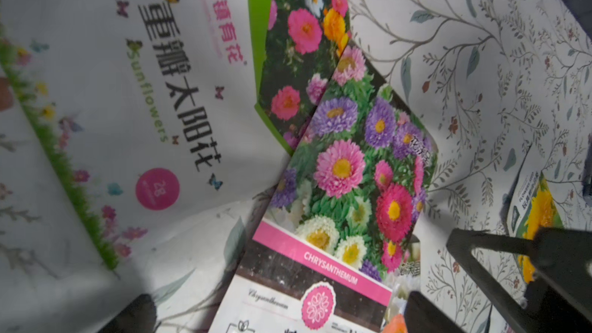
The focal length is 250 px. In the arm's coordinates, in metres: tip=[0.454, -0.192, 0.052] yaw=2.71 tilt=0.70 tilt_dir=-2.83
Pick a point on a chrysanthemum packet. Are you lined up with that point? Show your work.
Chrysanthemum packet: pixel (344, 192)
Where the gripper would land if lowered vertically: (244, 276)
Gap right in the image ≈ 0.062 m
Gap up in the image ≈ 0.033 m
Image right, in the arm's axes = (cos(yaw), sin(yaw)) = (cos(2.71), sin(2.71)) = (-0.908, 0.418)
Image up, in the arm's axes = (-sin(yaw), cos(yaw)) = (-0.418, -0.908)
Move = gap right * image right + gap up * image up = 0.062 * (-0.908, 0.418) + 0.033 * (-0.418, -0.908) = (-0.070, -0.004) m
Goal = tip + move = (0.454, -0.192) + (-0.070, -0.004) = (0.384, -0.196) m
Length of the move = sqrt((-0.070)^2 + (-0.004)^2) = 0.070 m
Lined up (within 0.02 m)? 0.070 >= 0.02, so no
